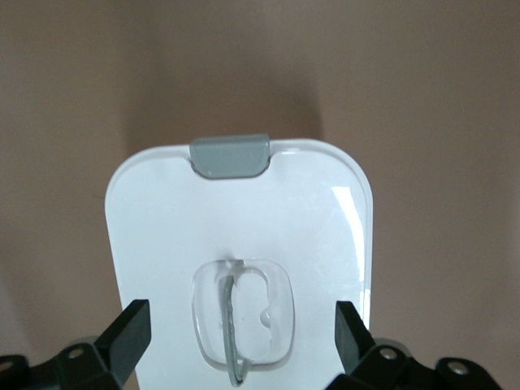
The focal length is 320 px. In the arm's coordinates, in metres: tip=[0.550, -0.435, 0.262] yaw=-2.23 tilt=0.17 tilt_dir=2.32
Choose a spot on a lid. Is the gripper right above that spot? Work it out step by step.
Lid: at (240, 233)
Spot straight below the gripper: (254, 236)
Offset right in the picture ≈ -0.012 m
Offset up in the picture ≈ 0.004 m
Picture right, in the arm's axes = (cos(yaw), sin(yaw)) = (cos(-2.23), sin(-2.23)) = (-0.612, -0.790)
Picture up, in the arm's axes = (-sin(yaw), cos(yaw)) = (0.790, -0.612)
Move = offset right × picture right + offset up × picture up = -0.012 × (-0.612, -0.790) + 0.004 × (0.790, -0.612) = (0.011, 0.007) m
Goal = tip + move = (0.550, -0.435) + (0.011, 0.007) = (0.561, -0.428) m
Distance to move = √(0.011² + 0.007²) = 0.013 m
Lined up (within 0.02 m)? 0.013 < 0.02, so yes
